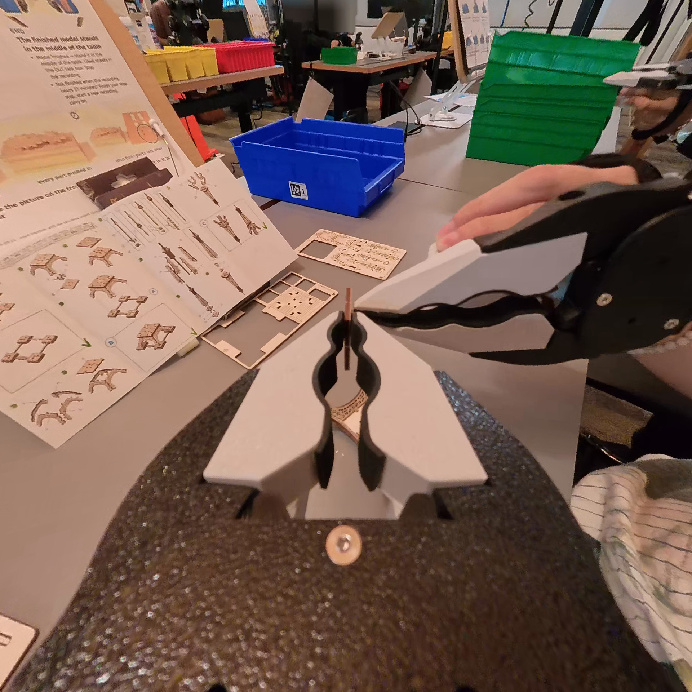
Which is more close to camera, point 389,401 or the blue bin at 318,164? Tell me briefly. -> Looks like point 389,401.
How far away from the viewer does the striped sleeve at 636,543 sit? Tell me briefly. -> 8.3 inches.
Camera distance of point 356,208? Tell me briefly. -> The depth is 21.4 inches.
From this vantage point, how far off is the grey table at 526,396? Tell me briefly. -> 11.6 inches, roughly.
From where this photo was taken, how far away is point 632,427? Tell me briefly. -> It's roughly 40.9 inches from the lens.
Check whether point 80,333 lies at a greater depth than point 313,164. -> nope
